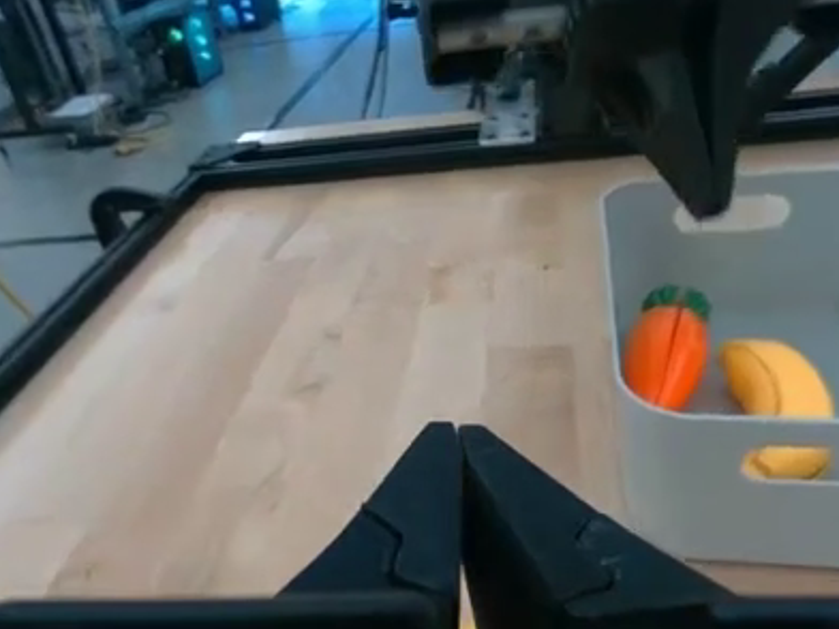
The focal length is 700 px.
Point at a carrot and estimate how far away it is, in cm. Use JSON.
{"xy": [666, 336], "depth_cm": 32.5}
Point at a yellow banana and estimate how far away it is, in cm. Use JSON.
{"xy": [775, 386], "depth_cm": 29.2}
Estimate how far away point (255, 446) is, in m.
0.365
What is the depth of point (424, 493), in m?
0.080
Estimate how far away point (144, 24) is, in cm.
391.8
